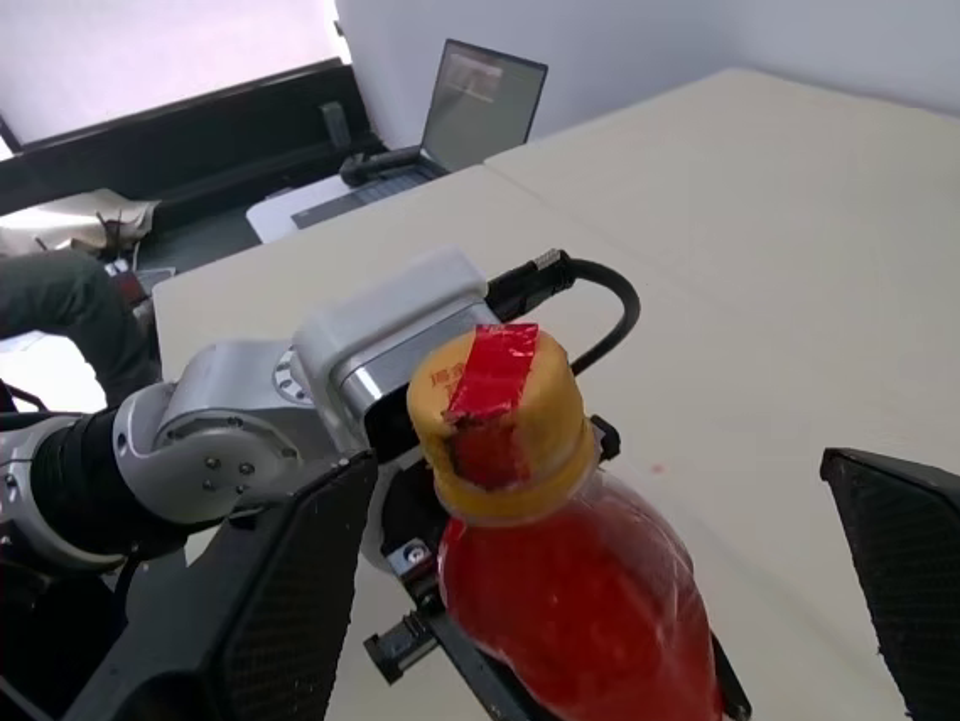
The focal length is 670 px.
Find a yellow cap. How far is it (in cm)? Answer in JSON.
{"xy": [496, 409], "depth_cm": 9.6}
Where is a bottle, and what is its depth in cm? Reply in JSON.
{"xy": [564, 574], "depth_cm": 12.1}
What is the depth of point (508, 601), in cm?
12.3
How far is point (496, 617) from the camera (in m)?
0.125
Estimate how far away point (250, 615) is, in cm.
6.3
